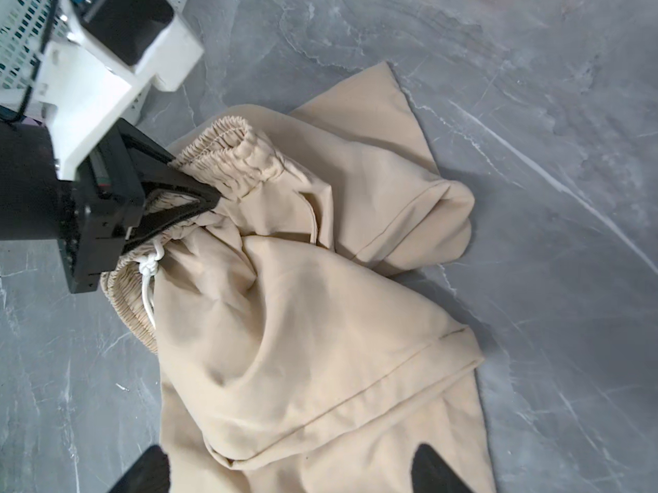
How far should the end effector advance along its axis to be level with the white drawstring knot at column 149, row 267 (mm)? Roughly is fine.
Answer:
172mm more.
Is the gripper to the left of the white drawstring knot at column 149, row 267 in the image? Write 1 for yes and 0 for no.
Answer:
0
